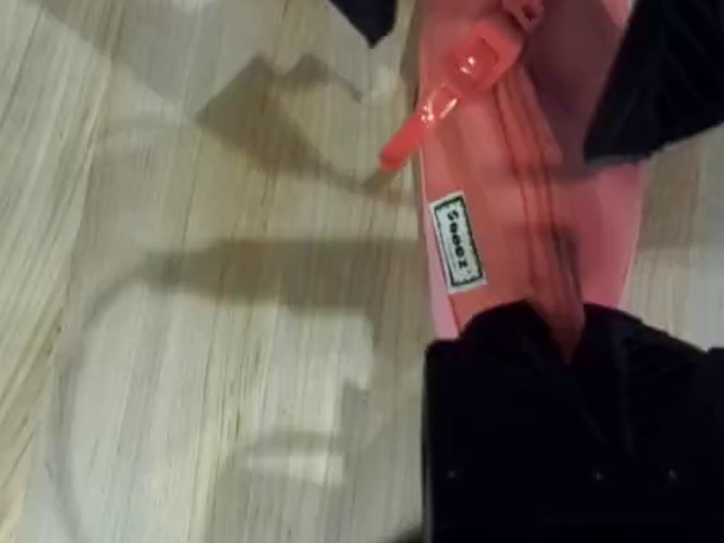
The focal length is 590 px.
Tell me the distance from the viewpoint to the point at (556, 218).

17.6 cm

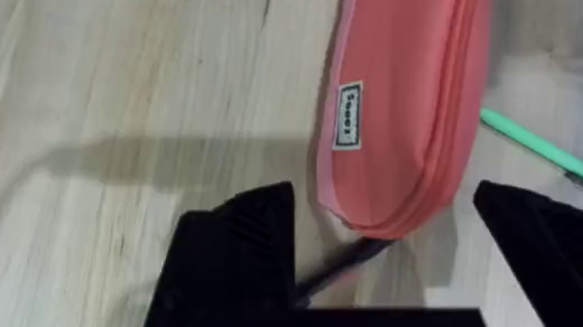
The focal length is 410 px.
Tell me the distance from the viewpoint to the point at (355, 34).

23.5 cm

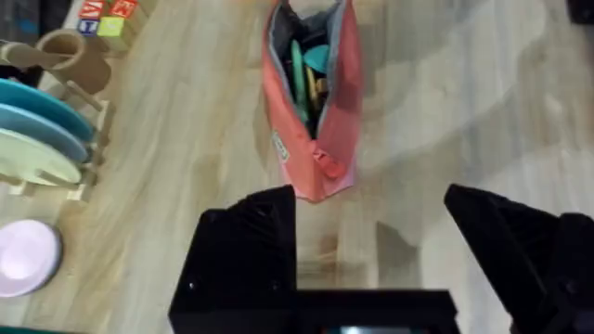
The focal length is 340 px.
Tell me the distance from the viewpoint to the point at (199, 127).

41.9 cm

